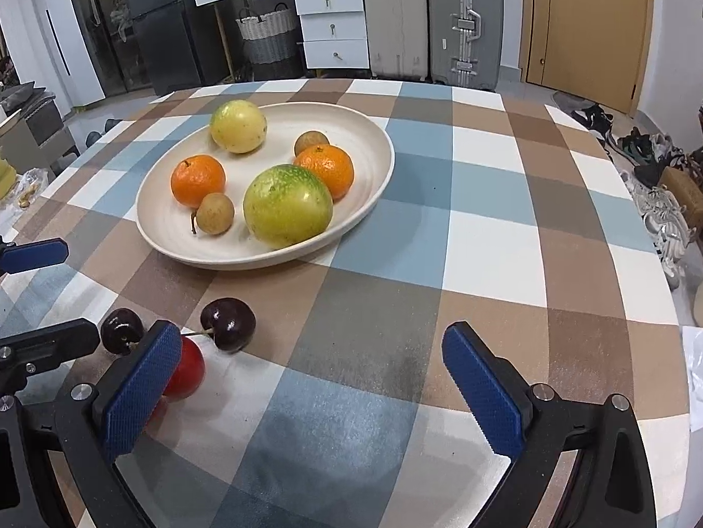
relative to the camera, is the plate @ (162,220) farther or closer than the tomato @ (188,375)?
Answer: farther
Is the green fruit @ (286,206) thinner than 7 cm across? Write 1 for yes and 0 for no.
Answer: 1
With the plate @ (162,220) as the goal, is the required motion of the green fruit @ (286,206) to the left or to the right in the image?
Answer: left
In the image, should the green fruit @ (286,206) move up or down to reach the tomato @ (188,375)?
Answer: down
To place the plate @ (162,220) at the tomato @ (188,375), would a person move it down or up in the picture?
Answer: down
